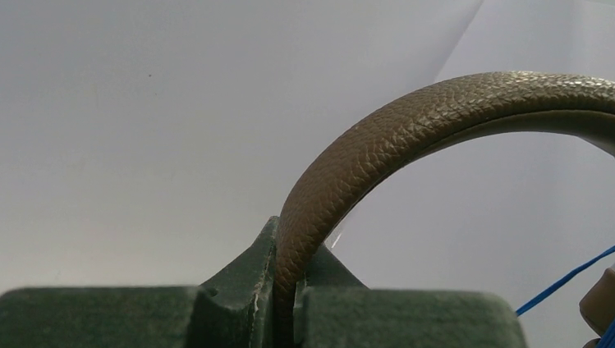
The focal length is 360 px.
What's the z-distance of point (540, 67) from the camera (millimetres)?
about 716mm
Is point (349, 187) located more distant from the camera compared to point (308, 32)?
no
Quick one: depth of point (516, 226) (millimetres)?
about 708mm
From where this photo was taken, how far away is point (520, 272) (millimetres)?
about 689mm
